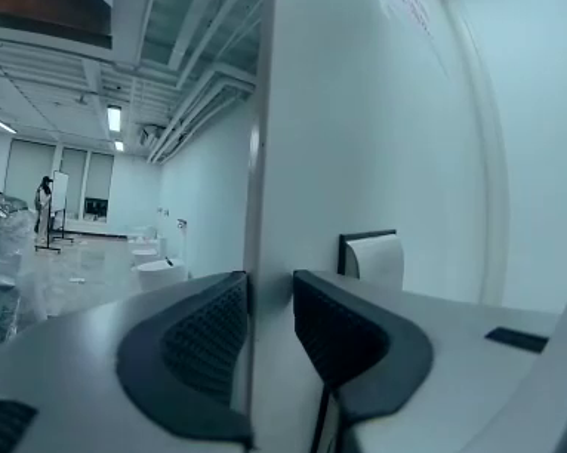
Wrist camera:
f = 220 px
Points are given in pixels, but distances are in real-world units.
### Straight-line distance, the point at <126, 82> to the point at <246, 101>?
153.1 cm

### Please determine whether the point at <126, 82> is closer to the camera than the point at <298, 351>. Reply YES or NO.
NO

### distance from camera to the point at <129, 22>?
90.4 cm

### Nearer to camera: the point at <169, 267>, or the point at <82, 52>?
The point at <82, 52>

